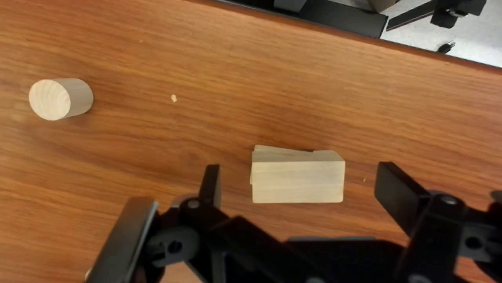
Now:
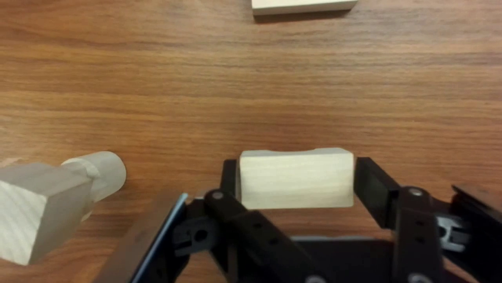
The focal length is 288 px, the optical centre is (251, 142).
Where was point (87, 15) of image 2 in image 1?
[119, 147]
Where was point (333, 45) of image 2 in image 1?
[299, 208]
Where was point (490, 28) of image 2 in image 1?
hidden
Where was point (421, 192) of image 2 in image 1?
on the gripper
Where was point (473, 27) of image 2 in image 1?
hidden
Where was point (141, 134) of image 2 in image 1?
hidden
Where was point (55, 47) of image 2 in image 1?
[90, 164]
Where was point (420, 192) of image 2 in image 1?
on the gripper
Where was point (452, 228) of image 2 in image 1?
on the gripper
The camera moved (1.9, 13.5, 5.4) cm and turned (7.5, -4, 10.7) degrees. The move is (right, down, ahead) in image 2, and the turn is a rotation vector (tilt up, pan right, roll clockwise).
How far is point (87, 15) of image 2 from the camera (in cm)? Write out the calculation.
Match in image 1: (119, 147)
Lens distortion: small
With the camera's turn undone = (119, 147) rotated by (-7.5, 4, -10.7) degrees = (147, 207)
Disparity in y = 207 − 15 = 192 px
Pixels from centre = 207 − 142 = 65 px
Depth = (focal length × move down − pixels from centre × move ahead) ÷ disparity = (288 × 13.5 − 65 × 5.4) ÷ 192 = (3888 − 351) ÷ 192 = 3537 ÷ 192 = 18.4 cm
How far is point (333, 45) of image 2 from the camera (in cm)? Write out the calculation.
Match in image 1: (299, 208)
Lens distortion: small
With the camera's turn undone = (299, 208) rotated by (-7.5, 4, -10.7) degrees = (338, 238)
Disparity in y = 238 − 45 = 193 px
Pixels from centre = 238 − 142 = 96 px
Depth = (focal length × move down − pixels from centre × move ahead) ÷ disparity = (288 × 13.5 − 96 × 5.4) ÷ 193 = (3888 − 518.4) ÷ 193 = 3369.6 ÷ 193 = 17.5 cm
